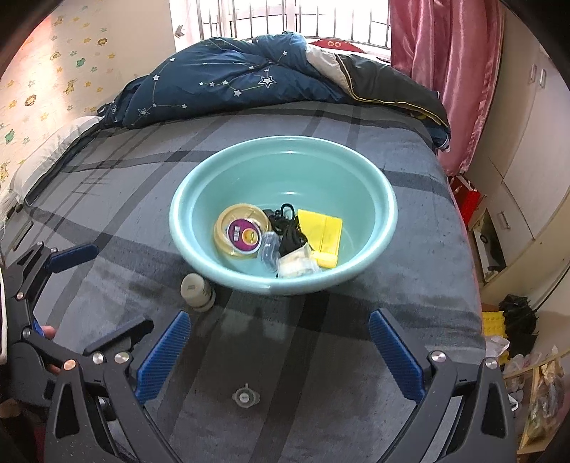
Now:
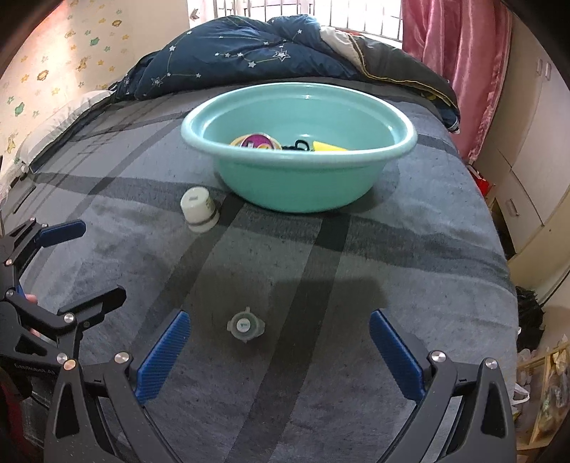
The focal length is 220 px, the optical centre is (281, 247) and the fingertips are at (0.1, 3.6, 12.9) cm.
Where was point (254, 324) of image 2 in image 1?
[251, 397]
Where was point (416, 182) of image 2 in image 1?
[397, 242]
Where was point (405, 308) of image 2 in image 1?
[369, 377]
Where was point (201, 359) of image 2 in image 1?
[215, 417]
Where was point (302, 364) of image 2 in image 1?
[288, 419]
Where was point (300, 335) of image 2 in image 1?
[286, 401]
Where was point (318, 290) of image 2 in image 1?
[300, 365]
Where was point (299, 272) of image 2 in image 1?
[284, 353]
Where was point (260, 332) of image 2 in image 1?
[256, 401]
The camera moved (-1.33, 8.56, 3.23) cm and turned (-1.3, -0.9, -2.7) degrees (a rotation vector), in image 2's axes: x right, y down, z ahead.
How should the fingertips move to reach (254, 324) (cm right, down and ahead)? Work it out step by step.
Match in image 1: (251, 397)
Lens distortion: too large to triangulate
Depth ~ 14.8 cm
Right of the camera ~ -2.0 cm
Down from the camera ~ 5.5 cm
From the fingertips = (right, down, depth) - fingertips = (-2.0, 5.5, 14.8) - (0.1, 3.6, 12.9) = (-2.1, 1.9, 1.9) cm
Between the fingers? no
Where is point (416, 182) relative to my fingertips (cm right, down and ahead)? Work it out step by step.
Match in image 1: (397, 242)
Lens distortion: too large to triangulate
Depth ~ 25.4 cm
Right of the camera ~ 18.7 cm
Down from the camera ~ -9.0 cm
From the fingertips = (right, down, depth) - fingertips = (18.7, -9.0, 25.4) - (0.1, 3.6, 12.9) = (18.6, -12.6, 12.5) cm
Between the fingers? no
